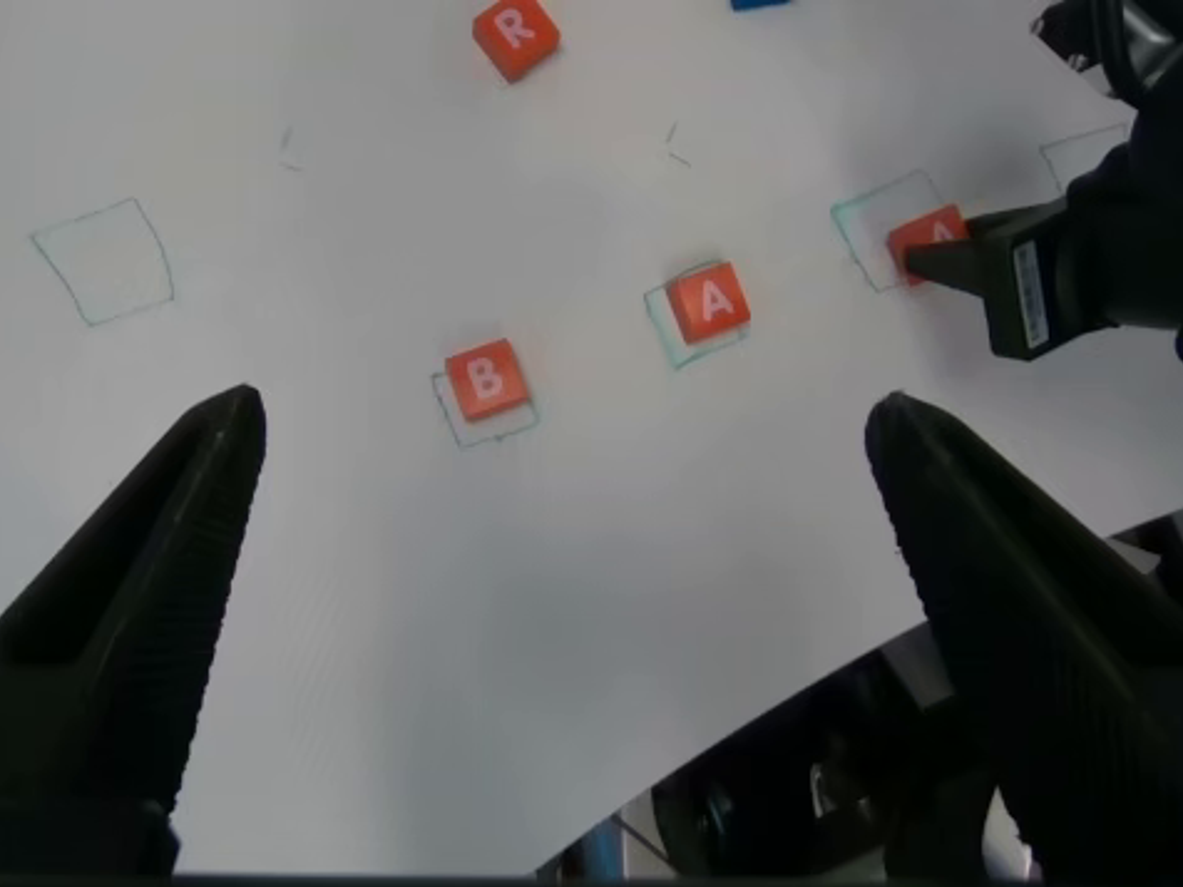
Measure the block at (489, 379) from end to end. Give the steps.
True span ≈ 3.1 cm
Opposite edges: (453, 393), (518, 369)
Apparent span = √((518 − 453)² + (393 − 369)²) = 69 px
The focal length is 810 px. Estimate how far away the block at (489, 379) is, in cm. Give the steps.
Depth = focal length × true span / apparent span = 810 × 3.1 / 69 = 36.4 cm
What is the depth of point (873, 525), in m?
0.395
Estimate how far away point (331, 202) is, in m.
0.373
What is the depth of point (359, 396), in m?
0.371
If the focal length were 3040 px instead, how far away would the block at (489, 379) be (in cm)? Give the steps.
Depth = focal length × true span / apparent span = 3040 × 3.1 / 69 = 136.6 cm
